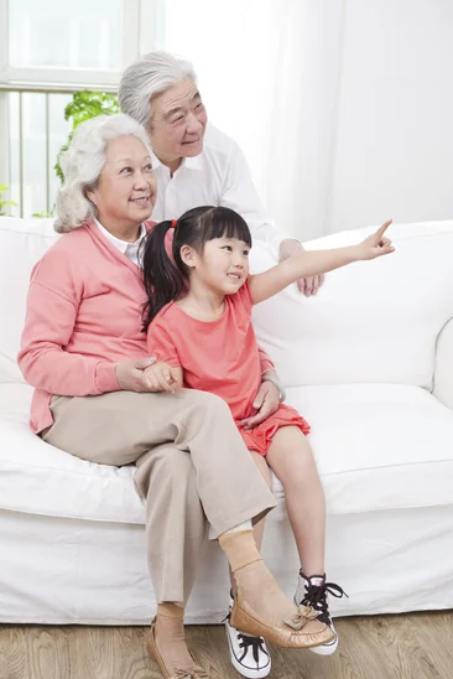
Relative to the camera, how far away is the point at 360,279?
244 cm

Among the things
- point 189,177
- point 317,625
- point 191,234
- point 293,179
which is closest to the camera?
point 317,625

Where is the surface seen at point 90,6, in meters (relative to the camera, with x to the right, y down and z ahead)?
(-0.63, -1.55, 4.27)

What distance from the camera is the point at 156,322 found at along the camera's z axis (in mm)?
1986

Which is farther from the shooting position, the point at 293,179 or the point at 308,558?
the point at 293,179

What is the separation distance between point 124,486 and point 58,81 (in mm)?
2950

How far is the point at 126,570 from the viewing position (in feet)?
6.29

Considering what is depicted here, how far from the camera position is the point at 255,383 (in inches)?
80.8

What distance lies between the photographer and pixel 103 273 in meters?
2.04

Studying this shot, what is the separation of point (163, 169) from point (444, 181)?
1954mm

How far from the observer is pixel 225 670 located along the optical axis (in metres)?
1.81

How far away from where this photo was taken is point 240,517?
171 centimetres

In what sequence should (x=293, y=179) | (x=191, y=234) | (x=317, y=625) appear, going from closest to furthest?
1. (x=317, y=625)
2. (x=191, y=234)
3. (x=293, y=179)

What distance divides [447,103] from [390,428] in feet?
7.41

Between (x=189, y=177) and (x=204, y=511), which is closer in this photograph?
(x=204, y=511)

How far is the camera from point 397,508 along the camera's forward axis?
199 centimetres

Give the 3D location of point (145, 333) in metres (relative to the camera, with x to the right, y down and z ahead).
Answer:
(-0.18, -0.01, 2.05)

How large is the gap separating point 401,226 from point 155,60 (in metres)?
0.83

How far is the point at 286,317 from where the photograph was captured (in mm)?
2379

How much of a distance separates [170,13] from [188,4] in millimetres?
85

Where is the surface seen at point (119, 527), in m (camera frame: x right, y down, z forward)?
(-0.22, 0.39, 1.89)

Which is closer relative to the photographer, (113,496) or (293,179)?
(113,496)

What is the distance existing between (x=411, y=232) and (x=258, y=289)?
2.10 ft
